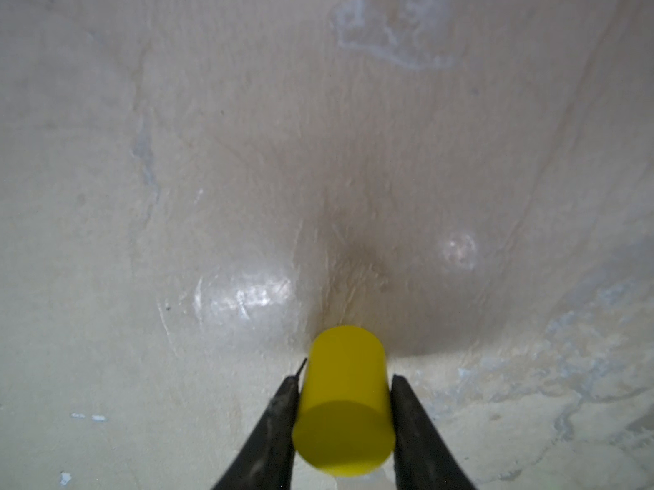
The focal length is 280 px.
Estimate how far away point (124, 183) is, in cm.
9.0
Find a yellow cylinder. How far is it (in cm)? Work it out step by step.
Location: (342, 435)
Endpoints: (299, 406), (389, 396)
Apparent size = √((389 − 299)² + (406 − 396)²) = 91 px
Actual size ≈ 2.7 cm
Distance from the camera = focal length × actual size ÷ apparent size = 280 × 2.7 ÷ 91 = 8.3 cm
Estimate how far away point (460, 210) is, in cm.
8.8
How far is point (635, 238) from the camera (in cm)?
8.9
